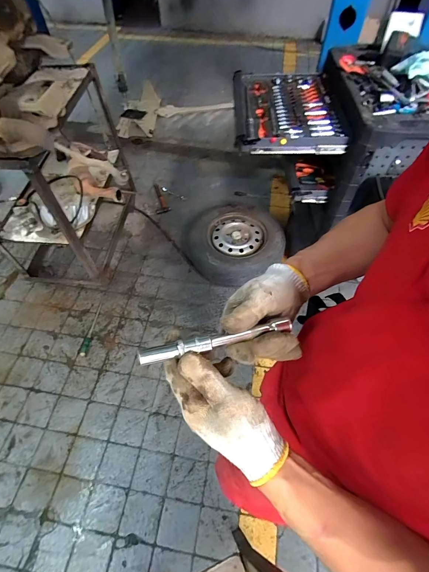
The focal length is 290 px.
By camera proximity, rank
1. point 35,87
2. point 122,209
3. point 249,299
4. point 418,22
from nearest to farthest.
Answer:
point 249,299 → point 35,87 → point 418,22 → point 122,209

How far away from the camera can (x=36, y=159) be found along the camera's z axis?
1061mm

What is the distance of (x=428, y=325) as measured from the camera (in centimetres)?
21.5

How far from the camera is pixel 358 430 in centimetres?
30.5

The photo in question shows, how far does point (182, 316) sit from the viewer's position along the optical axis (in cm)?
168.6

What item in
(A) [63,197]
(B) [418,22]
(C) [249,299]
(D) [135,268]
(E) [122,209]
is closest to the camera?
(C) [249,299]

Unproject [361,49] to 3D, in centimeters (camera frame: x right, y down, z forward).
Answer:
(63.5, -102.3, 126.8)

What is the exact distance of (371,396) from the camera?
0.910ft

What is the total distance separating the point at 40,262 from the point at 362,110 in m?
1.85

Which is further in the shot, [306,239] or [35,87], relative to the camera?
[306,239]

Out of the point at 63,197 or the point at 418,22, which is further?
the point at 63,197

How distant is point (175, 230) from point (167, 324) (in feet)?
2.41

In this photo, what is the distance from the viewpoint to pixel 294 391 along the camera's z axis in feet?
1.46

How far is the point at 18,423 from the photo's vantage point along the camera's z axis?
1370 millimetres

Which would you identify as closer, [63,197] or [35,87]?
[35,87]

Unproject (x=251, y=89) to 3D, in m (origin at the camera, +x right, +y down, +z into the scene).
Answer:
(0.169, -0.894, 1.332)

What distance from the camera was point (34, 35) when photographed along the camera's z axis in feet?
4.34

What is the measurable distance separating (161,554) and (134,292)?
122.3cm

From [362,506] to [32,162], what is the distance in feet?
4.28

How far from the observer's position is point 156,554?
1112 mm

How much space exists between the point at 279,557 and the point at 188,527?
14.26 inches

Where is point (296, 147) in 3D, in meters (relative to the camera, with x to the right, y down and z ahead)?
(0.307, -0.519, 1.095)

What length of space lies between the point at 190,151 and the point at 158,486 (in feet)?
8.05
